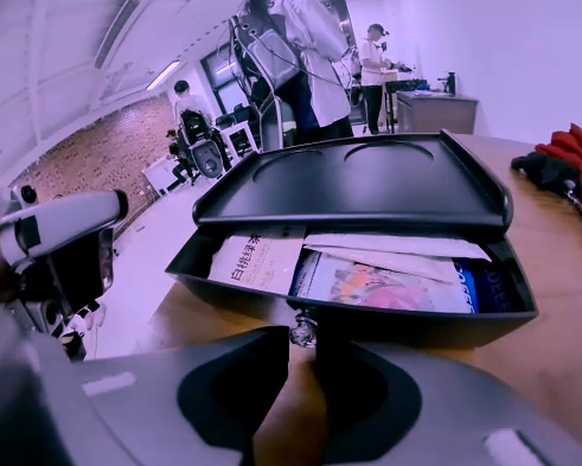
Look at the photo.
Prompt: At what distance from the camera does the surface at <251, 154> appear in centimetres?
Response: 23.0 cm

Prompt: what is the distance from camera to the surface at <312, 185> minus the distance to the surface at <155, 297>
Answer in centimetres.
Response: -131.1 cm

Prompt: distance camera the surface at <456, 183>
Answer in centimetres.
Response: 9.7 cm

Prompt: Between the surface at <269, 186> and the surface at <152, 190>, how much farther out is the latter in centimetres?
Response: 382.2 cm

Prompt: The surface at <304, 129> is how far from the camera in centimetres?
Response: 71.9 cm

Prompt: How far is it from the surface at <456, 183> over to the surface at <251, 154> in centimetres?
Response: 22.8 cm

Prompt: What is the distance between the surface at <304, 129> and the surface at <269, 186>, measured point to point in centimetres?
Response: 68.6 cm

